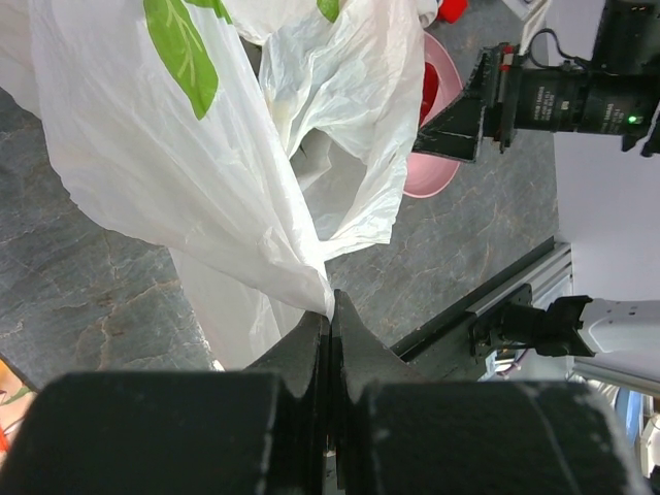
Prompt: Find the distance between the spot at column 391, row 198 and the spot at column 250, row 132. In inches, please.
Response: 8 inches

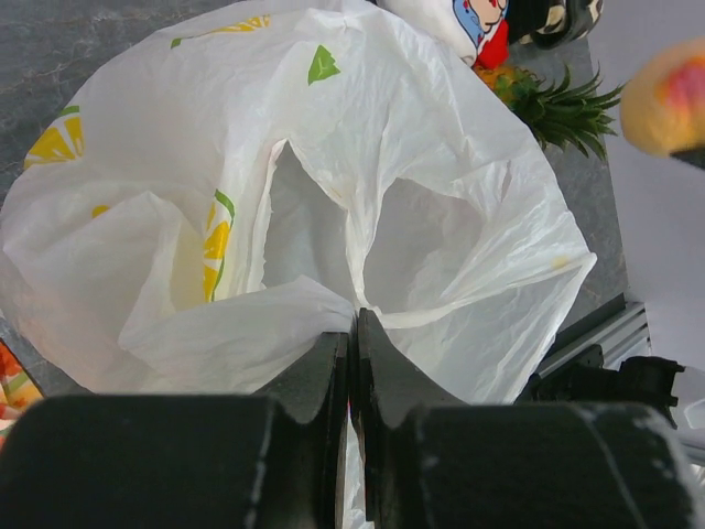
Prompt: Find the distance between the spot at column 549, row 84 and the spot at column 562, row 69. In inches, please.
Response: 2 inches

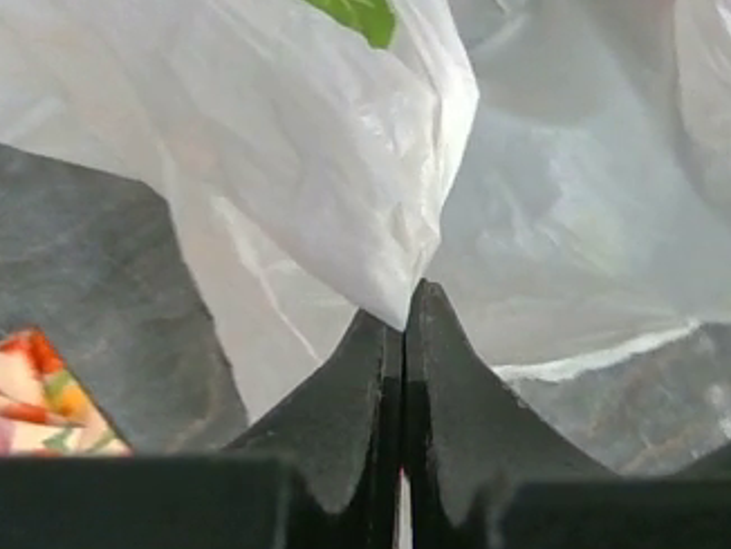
Prompt: Find the distance between the spot at column 88, row 512 and the spot at column 21, row 440. In inches, please.
Response: 15 inches

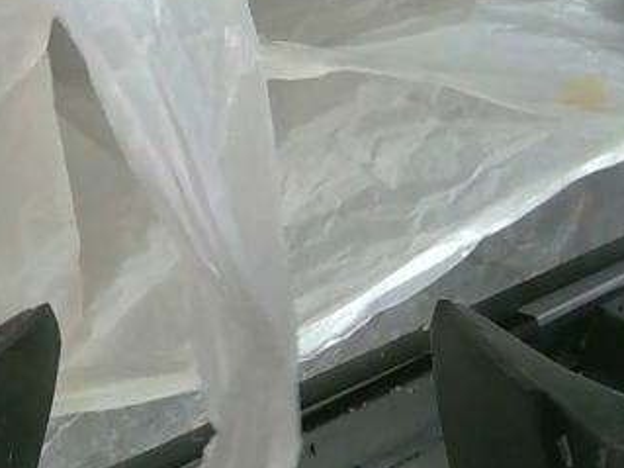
Prompt: Find the distance between the spot at column 409, row 443 and the spot at column 14, row 371. In inches, please.
Response: 19 inches

